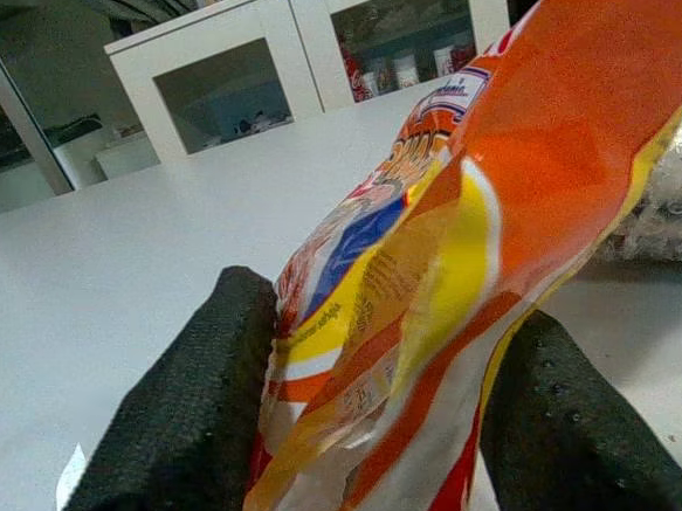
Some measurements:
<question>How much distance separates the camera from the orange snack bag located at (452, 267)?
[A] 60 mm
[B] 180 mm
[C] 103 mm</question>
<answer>A</answer>
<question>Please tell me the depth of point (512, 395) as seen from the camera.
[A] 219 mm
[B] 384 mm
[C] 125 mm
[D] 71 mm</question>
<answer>D</answer>
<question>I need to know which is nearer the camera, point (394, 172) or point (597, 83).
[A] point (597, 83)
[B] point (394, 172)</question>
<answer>A</answer>
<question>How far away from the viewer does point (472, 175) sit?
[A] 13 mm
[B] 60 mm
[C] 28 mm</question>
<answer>B</answer>
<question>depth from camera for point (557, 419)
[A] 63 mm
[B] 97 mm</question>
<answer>A</answer>
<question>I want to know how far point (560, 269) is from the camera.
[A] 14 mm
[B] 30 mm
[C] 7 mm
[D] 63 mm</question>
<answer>D</answer>
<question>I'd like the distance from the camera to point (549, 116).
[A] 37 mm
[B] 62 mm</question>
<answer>B</answer>
